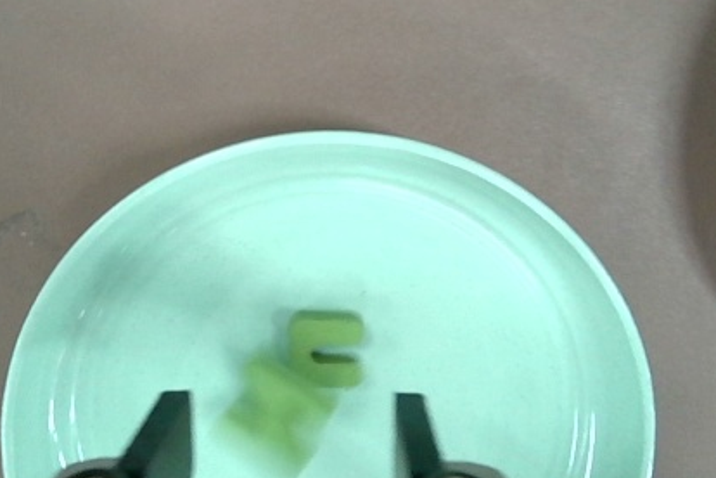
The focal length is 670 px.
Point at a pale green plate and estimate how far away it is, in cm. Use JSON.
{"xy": [517, 277], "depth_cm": 20.5}
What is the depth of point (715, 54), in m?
0.209
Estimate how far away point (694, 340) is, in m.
0.225
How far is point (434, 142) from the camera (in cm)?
21.2
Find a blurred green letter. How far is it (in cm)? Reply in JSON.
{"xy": [275, 411], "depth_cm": 21.1}
